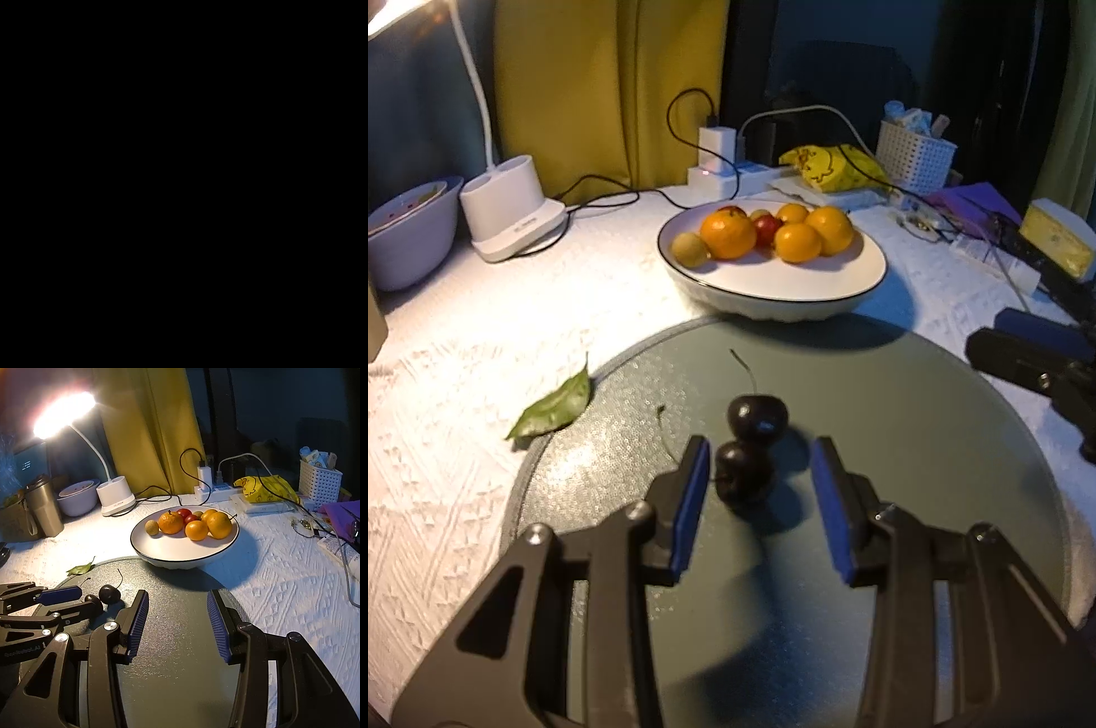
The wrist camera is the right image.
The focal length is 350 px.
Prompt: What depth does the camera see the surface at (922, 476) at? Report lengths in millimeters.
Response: 151 millimeters

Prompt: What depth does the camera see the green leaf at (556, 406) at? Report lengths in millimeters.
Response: 166 millimeters

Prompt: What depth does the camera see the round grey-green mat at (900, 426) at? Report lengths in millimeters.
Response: 173 millimeters

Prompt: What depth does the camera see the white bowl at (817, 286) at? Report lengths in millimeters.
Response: 247 millimeters

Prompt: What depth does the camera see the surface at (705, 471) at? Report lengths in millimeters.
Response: 109 millimeters

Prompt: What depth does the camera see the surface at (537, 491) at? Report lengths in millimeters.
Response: 135 millimeters

